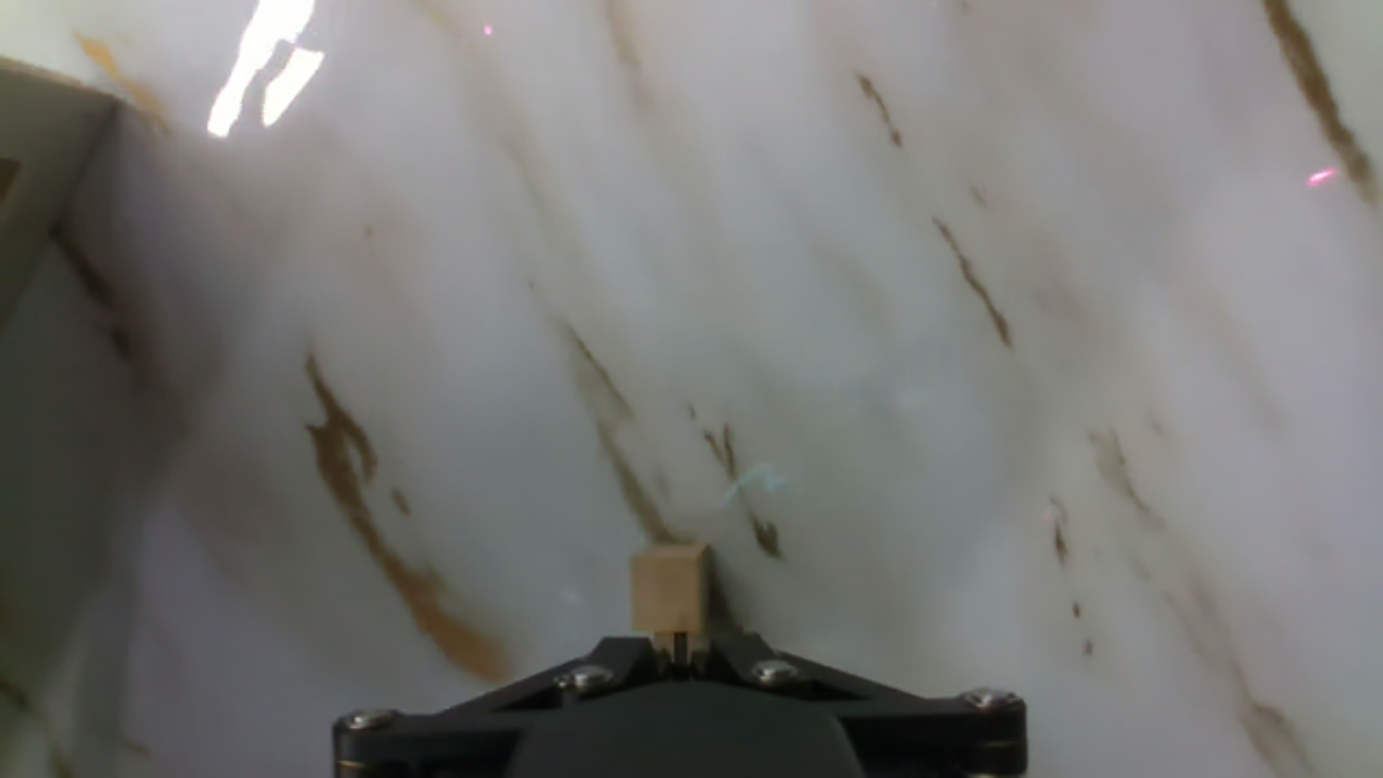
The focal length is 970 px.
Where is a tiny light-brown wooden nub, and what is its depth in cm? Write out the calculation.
Location: (670, 569)
Edges: (632, 588), (707, 588)
Apparent size = 707 - 632 = 75 px
Actual size ≈ 2.1 cm
Distance = focal length * actual size / apparent size = 970 * 2.1 / 75 = 27.2 cm
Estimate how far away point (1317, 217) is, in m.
0.244
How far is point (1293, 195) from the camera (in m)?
0.245
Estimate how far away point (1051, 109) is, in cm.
25.5
